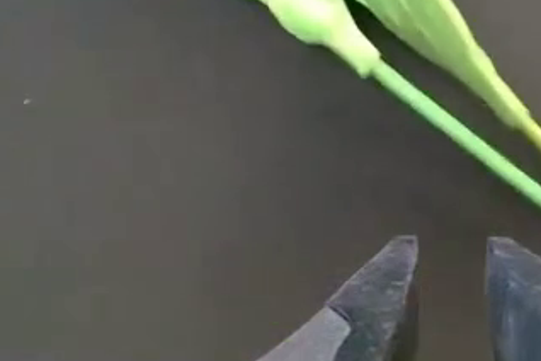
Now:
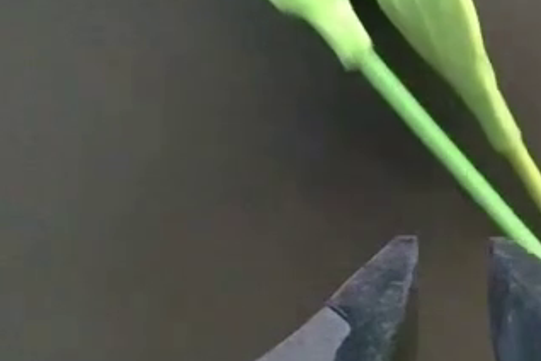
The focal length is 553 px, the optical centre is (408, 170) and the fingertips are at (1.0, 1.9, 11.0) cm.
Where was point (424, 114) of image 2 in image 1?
[437, 107]
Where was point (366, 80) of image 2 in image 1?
[383, 87]
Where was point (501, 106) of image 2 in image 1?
[503, 88]
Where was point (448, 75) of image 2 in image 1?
[450, 68]
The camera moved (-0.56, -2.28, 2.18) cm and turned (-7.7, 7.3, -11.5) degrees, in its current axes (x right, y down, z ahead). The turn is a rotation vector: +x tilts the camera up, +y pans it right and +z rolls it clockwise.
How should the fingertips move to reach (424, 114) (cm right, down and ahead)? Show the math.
Match in image 1: (437, 107)
Lens distortion: small
Without the rotation = (437, 107) rotated by (7.7, -7.3, 11.5) degrees = (387, 31)
Disparity in y = 31 - 114 = -83 px
Pixels from centre = 31 - 170 = -139 px
Depth = (focal length × move down - pixels from centre × move ahead) / disparity = (553 × (-2.28) - (-139) × 2.18) / (-83) = (-1260.84 - (-303.02)) / (-83) = -957.82 / (-83) = 11.5 cm
Right of the camera = (x - centre x) × depth / focal length = (424 - 408) × 11.5 / 553 = 0.3 cm
Down from the camera = (y - centre y) × depth / focal length = (114 - 170) × 11.5 / 553 = -1.2 cm
From the fingertips = (right, down, depth) - fingertips = (0.3, -1.2, 11.5) - (1.0, 1.9, 11.0) = (-0.7, -3.1, 0.5) cm
Is that point where the fingertips would close? no
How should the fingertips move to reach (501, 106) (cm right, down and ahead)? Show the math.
Match in image 1: (503, 88)
Lens distortion: small
Without the rotation = (503, 88) rotated by (7.7, -7.3, 11.5) degrees = (456, 26)
Disparity in y = 26 - 106 = -80 px
Pixels from centre = 26 - 170 = -144 px
Depth = (focal length × move down - pixels from centre × move ahead) / disparity = (553 × (-2.28) - (-144) × 2.18) / (-80) = (-1260.84 - (-313.92)) / (-80) = -946.92 / (-80) = 11.8 cm
Right of the camera = (x - centre x) × depth / focal length = (501 - 408) × 11.8 / 553 = 2.0 cm
Down from the camera = (y - centre y) × depth / focal length = (106 - 170) × 11.8 / 553 = -1.4 cm
From the fingertips = (right, down, depth) - fingertips = (2.0, -1.4, 11.8) - (1.0, 1.9, 11.0) = (1.0, -3.3, 0.8) cm
Is that point where the fingertips would close? no
